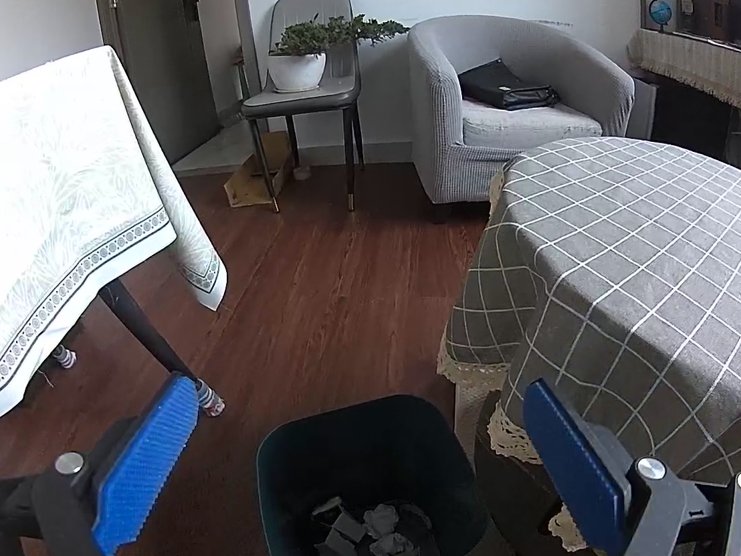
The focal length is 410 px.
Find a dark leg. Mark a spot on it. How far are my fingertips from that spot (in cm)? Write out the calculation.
Where the fingertips would meet: pixel (356, 370), depth ≈ 13.1 cm
Dark leg: pixel (347, 122), depth ≈ 136.1 cm
Ahead = object depth - fingertip depth = 136.1 - 13.1 = 123.0 cm
Right of the fingertips ≈ -3.5 cm
Down from the fingertips ≈ -51.8 cm
Distance = sqrt(ahead^2 + right^2 + down^2) = sqrt(123.0^2 + (-3.5)^2 + (-51.8)^2) = 133.5 cm
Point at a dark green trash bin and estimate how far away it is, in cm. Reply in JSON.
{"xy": [392, 449], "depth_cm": 52.4}
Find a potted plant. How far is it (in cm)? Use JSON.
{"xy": [299, 56], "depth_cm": 130.0}
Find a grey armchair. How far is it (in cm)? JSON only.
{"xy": [462, 140], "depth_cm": 113.4}
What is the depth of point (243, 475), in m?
0.68
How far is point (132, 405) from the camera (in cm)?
82.8
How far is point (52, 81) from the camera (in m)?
0.33
